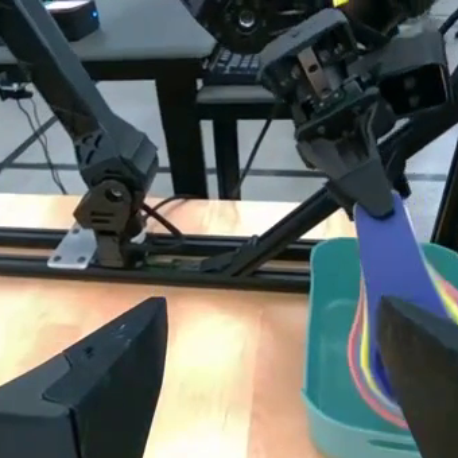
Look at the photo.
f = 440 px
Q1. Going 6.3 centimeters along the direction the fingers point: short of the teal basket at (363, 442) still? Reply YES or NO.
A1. YES.

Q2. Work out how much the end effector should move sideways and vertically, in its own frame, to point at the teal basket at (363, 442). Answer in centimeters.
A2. You'd move 7.7 centimeters right and 17.0 centimeters down.

